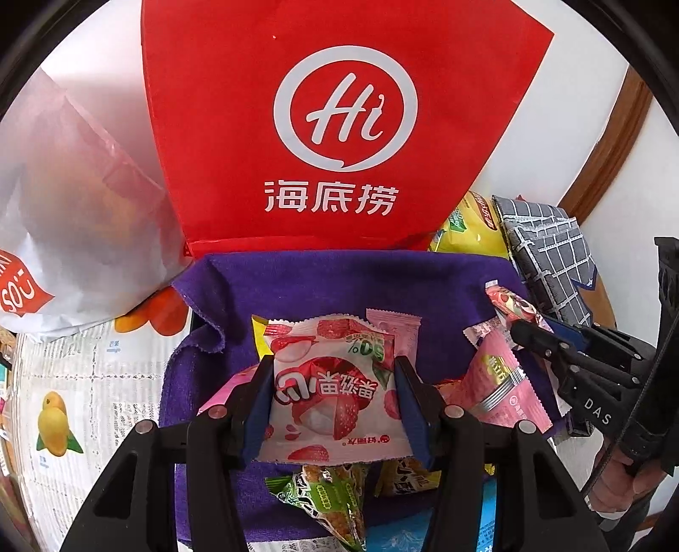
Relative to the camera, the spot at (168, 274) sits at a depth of 0.202 m.
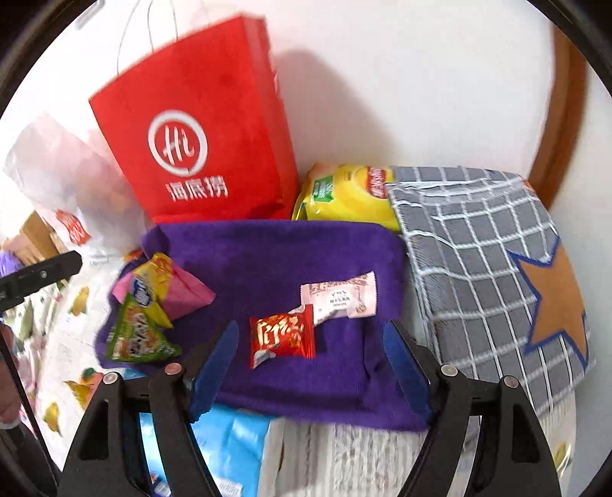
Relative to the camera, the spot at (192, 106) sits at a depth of 0.172 m.
